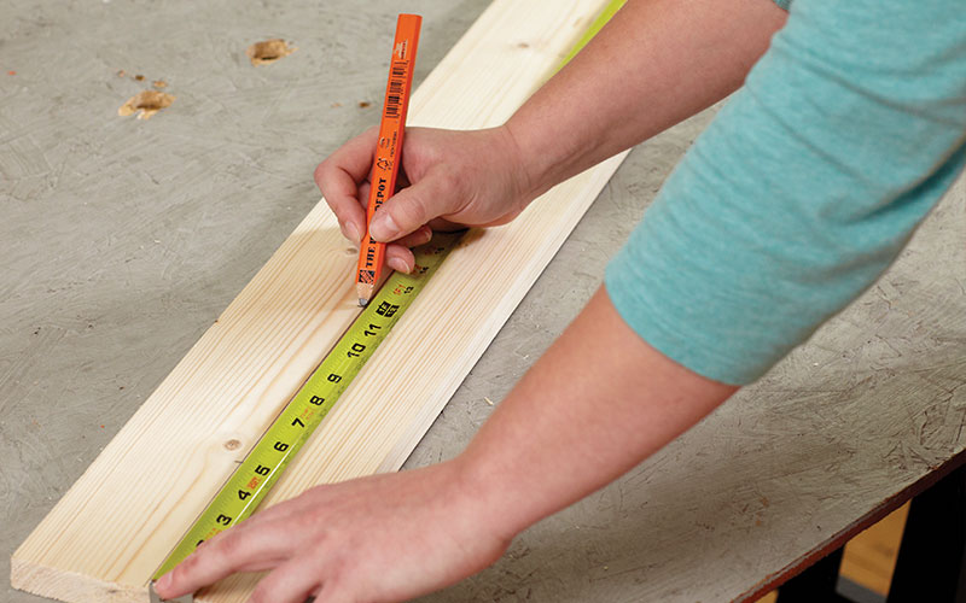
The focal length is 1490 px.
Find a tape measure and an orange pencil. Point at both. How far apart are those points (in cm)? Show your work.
Tape measure: pixel (310, 402), depth ≈ 84.1 cm
Orange pencil: pixel (388, 150), depth ≈ 90.3 cm
Gap across the image ≈ 15.4 cm
Depth gap = 90.3 − 84.1 = 6.2 cm
Total distance = √(gap across the image² + depth gap²) = √(15.4² + 6.2²) = 16.6 cm
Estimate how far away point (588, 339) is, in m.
0.66
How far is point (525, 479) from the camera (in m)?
0.67
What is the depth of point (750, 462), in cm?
82.8
